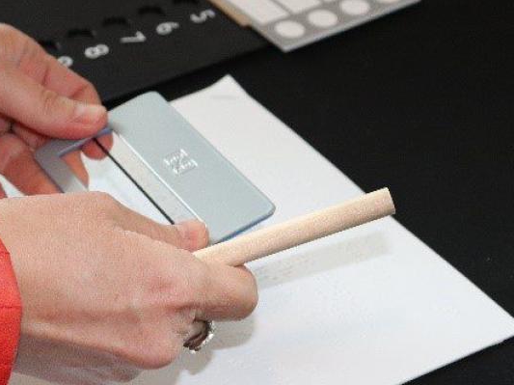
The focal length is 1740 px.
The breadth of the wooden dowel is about 0.011 metres.
